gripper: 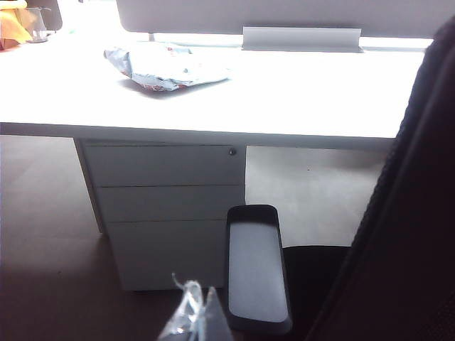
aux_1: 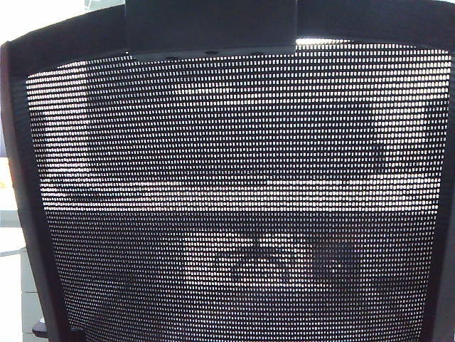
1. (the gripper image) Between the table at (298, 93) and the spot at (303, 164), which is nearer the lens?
It looks like the table at (298, 93) is nearer.
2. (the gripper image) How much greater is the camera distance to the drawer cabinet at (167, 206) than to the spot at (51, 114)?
Roughly 0.313 m.
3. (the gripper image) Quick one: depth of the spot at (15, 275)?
1.123 m, roughly.
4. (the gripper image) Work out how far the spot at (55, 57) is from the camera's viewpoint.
Estimated at 0.890 m.
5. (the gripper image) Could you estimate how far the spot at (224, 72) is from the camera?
Maybe 0.733 m.
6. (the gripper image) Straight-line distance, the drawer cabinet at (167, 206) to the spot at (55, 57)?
About 0.512 m, straight-line.
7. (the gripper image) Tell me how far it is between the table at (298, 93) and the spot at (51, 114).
That's roughly 0.467 m.
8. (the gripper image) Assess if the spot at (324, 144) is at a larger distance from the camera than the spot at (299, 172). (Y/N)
N
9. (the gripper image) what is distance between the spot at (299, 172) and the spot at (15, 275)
Estimated: 1.308 m.
